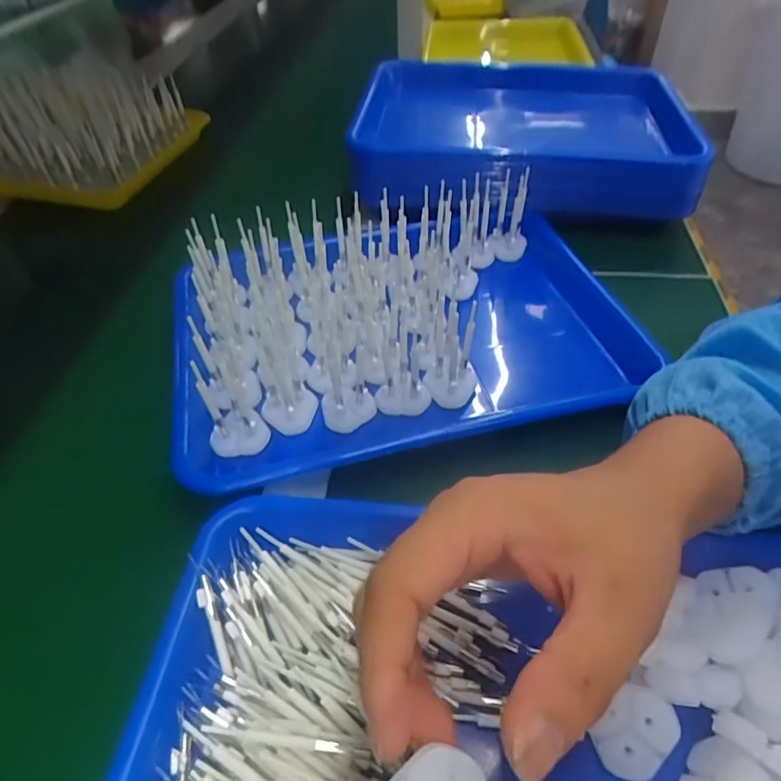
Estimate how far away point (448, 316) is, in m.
0.386
